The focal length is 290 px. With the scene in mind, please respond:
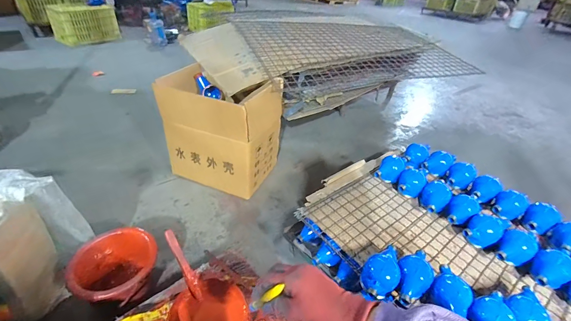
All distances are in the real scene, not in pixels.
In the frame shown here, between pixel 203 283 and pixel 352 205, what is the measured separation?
54.4cm

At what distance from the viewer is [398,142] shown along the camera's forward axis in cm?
169.8

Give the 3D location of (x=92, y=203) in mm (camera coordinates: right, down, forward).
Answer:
(-803, 178, 1188)

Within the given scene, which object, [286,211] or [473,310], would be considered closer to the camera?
[473,310]

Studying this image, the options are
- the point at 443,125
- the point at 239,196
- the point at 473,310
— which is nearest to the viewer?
the point at 473,310

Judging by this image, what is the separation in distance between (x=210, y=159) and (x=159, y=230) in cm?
33.9

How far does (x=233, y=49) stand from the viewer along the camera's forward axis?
1.380 metres

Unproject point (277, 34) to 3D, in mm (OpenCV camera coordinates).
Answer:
(-40, -658, 1484)

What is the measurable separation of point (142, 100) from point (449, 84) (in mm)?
2344

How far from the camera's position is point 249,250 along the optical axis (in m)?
1.056

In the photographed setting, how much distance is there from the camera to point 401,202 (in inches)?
38.91

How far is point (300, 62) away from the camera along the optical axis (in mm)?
1277

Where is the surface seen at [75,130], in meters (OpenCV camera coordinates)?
(-1.370, -0.198, 1.858)

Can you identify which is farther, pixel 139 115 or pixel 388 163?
pixel 139 115

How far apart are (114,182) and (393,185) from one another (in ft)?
4.050

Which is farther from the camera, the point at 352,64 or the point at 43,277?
the point at 352,64

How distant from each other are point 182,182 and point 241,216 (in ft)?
1.177

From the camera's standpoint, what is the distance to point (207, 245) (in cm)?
103.8

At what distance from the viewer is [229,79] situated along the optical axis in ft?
3.995

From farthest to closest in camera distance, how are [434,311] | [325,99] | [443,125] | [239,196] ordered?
1. [443,125]
2. [325,99]
3. [239,196]
4. [434,311]

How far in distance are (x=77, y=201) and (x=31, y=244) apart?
47.2cm

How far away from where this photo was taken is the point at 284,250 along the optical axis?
1.024 m

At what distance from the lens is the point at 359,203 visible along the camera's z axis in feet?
3.138
